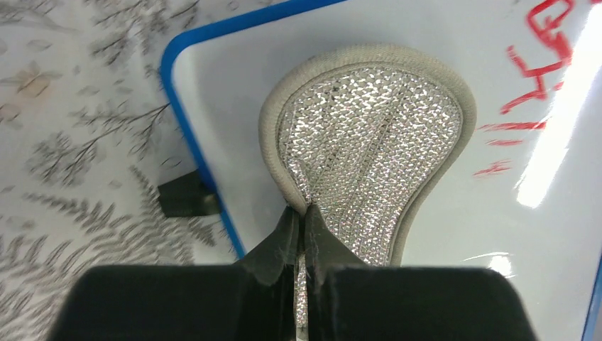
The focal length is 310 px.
> Is the distance from the camera to point column 497, row 246 smaller than the distance from the camera to point column 130, row 76?
No.
> Please tell me the depth of point column 367, row 106 as seen from the camera. Answer in centimetres. A rough figure will do.
12 cm.
> Check whether the distance from the camera to point column 69, row 147 is below 20 cm.
Yes.
> Is point column 42, row 147 or point column 314, row 239 the nearer one?
Point column 314, row 239.
> What's the range from the camera to point column 502, row 15? Answer in centimetres. A rough figure will do.
12 cm.
> Give an estimate of the distance between point column 502, row 15 and point column 69, row 147. Answer in centimetres. A rough figure will do.
20 cm.
